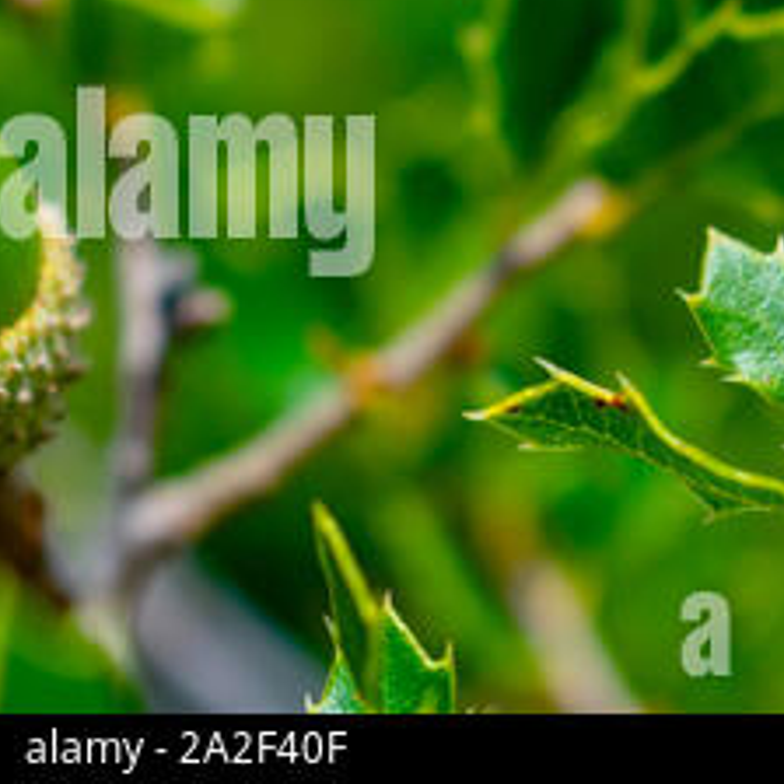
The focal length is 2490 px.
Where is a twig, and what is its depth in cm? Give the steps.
Position in the image: (344, 397)
Opposite edges: (117, 568), (610, 194)
Apparent size = √((610 − 117)² + (568 − 194)²) = 619 px
Actual size ≈ 3.2 cm
Depth = focal length × actual size / apparent size = 2490 × 3.2 / 619 = 12.9 cm
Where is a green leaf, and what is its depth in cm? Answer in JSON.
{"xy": [628, 435], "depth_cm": 9.5}
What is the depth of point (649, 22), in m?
0.119
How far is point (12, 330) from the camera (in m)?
0.105
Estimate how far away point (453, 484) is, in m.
0.155
